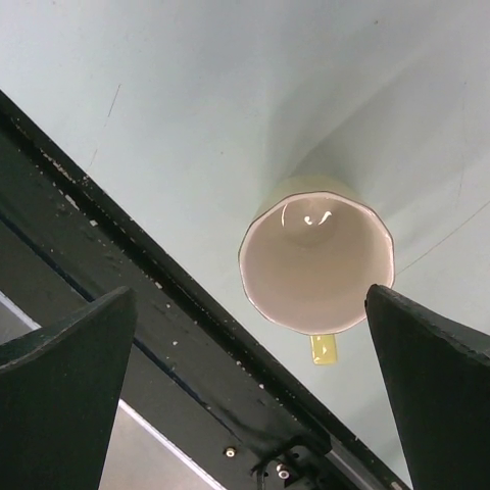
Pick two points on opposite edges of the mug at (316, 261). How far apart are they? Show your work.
Actual size ~ 8.0 cm
Opposite edges: (266, 317), (367, 207)
Apparent size = sqrt((367 - 266)**2 + (317 - 207)**2) = 149 px
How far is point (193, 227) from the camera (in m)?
0.332
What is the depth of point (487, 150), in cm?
28.8
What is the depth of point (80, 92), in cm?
31.0
